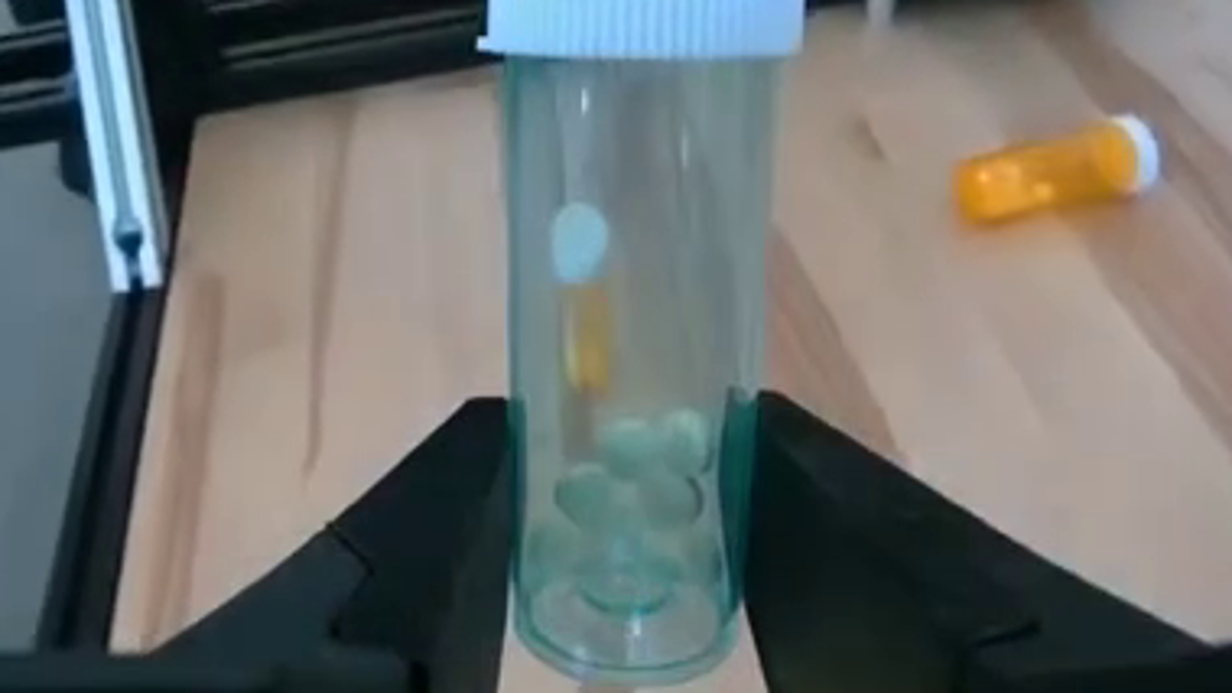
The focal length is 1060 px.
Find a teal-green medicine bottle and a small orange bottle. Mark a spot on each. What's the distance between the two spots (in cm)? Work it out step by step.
Teal-green medicine bottle: at (638, 323), depth ≈ 9.2 cm
Small orange bottle: at (1051, 170), depth ≈ 36.2 cm
Difference in the image plane ≈ 17.7 cm
Depth difference = 36.2 - 9.2 = 27.0 cm
Total distance = √(difference in the image plane² + depth difference²) = √(17.7² + 27.0²) = 32.3 cm
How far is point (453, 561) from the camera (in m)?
0.074
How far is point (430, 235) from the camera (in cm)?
40.0
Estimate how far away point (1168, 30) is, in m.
0.434
